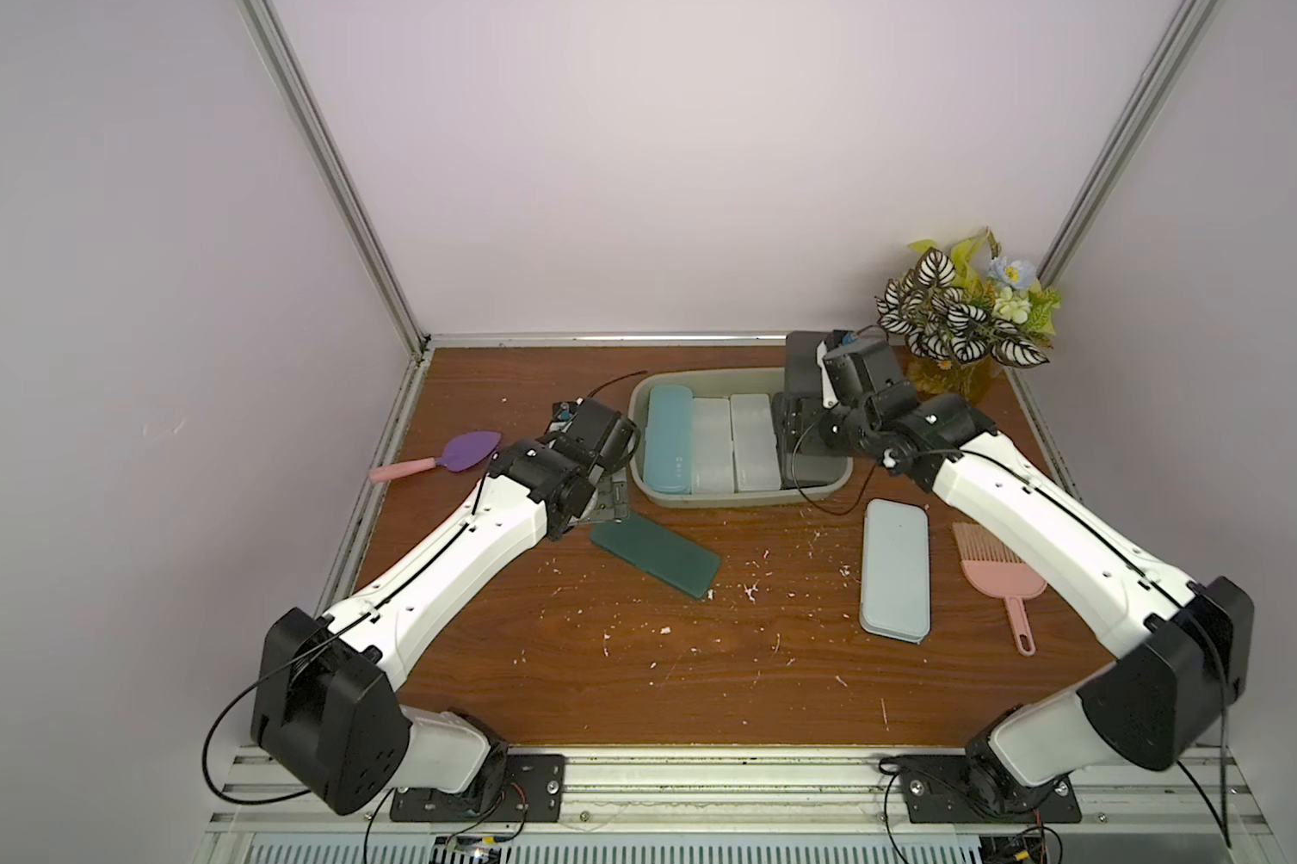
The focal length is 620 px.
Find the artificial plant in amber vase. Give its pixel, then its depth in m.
(960, 313), 0.893 m
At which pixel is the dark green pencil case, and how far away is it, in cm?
(670, 556), 93.5 cm
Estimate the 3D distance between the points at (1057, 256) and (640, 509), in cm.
83.3
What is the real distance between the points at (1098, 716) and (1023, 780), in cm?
20.9
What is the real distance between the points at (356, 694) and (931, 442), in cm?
47.1
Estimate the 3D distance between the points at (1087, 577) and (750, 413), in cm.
67.4
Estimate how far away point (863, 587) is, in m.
0.899
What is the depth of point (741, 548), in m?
0.959
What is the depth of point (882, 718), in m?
0.805
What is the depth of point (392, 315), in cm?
117.4
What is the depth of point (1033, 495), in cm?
49.4
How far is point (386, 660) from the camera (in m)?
0.425
